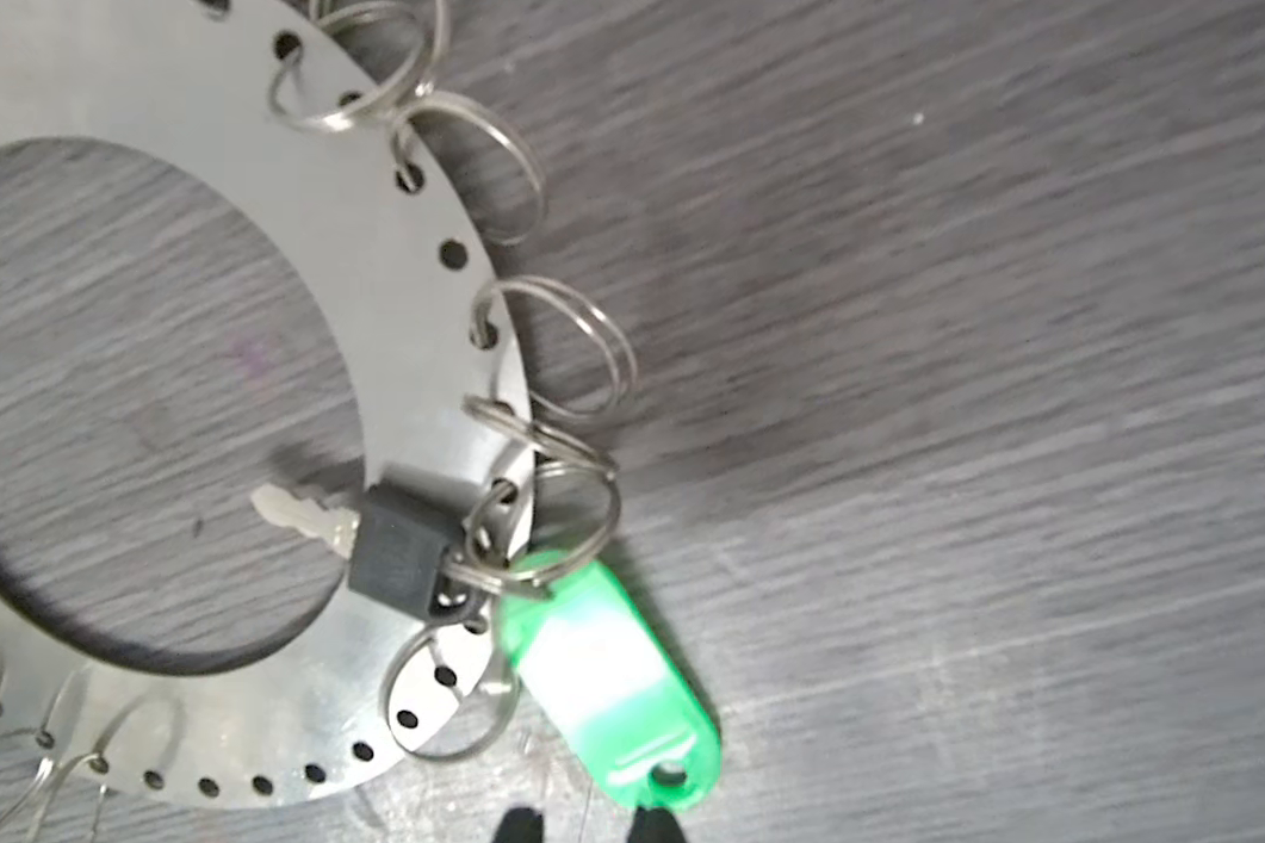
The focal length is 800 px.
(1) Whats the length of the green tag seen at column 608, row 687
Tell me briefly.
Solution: Approximately 4.1 cm.
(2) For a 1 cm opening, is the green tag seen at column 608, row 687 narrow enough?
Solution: nope
